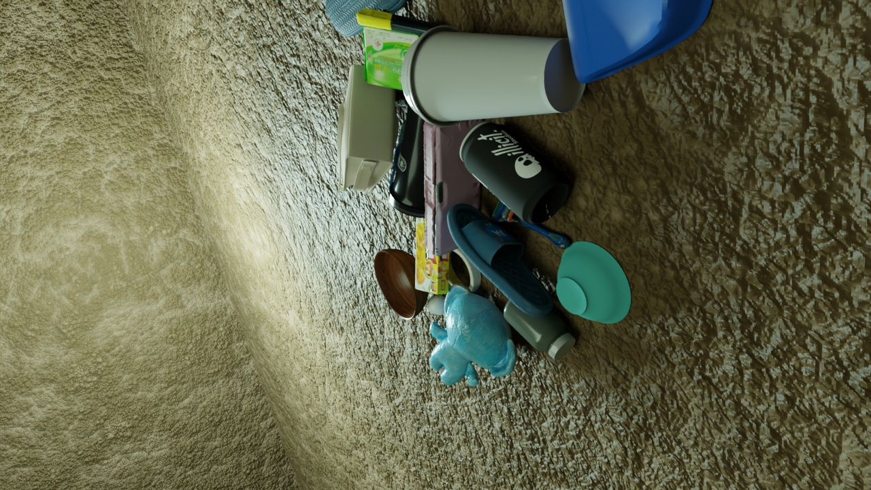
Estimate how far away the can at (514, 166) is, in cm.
83.8
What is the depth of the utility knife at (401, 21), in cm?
90.9
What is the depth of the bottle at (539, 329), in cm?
94.0
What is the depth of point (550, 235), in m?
0.890
